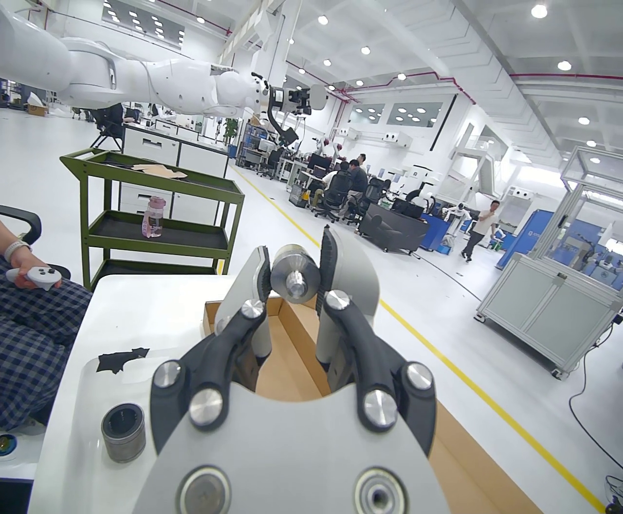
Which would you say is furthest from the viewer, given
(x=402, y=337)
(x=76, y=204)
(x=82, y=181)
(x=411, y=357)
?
(x=76, y=204)

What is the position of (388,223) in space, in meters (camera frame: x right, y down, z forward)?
(1.300, -0.373, 3.559)

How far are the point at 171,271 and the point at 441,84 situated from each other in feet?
20.000

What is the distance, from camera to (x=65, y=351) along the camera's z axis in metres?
0.497

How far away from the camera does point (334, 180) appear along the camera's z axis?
414.0cm

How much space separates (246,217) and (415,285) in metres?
2.276

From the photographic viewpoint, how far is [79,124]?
477.6 centimetres

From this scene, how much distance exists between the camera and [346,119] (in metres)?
6.632

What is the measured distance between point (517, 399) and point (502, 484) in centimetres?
164.8

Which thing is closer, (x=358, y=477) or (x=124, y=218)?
(x=358, y=477)

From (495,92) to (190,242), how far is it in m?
4.858

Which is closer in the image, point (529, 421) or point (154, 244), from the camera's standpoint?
point (154, 244)

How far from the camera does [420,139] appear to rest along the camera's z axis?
5.518 m

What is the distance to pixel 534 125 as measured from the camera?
3.814 meters

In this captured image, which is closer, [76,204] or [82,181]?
[82,181]

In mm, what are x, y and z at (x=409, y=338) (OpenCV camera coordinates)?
(806, 692, 1733)

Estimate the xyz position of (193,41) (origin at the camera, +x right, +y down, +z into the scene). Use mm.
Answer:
(-2845, -5374, 5741)

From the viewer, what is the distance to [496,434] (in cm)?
115.5

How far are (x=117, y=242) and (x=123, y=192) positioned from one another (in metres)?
0.941

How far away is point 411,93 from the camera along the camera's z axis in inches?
222.66

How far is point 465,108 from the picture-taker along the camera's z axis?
4.650 metres

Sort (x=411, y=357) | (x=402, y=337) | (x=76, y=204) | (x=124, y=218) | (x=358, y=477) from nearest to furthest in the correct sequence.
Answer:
(x=358, y=477), (x=124, y=218), (x=411, y=357), (x=402, y=337), (x=76, y=204)

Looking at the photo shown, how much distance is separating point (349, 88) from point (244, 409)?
25.823ft
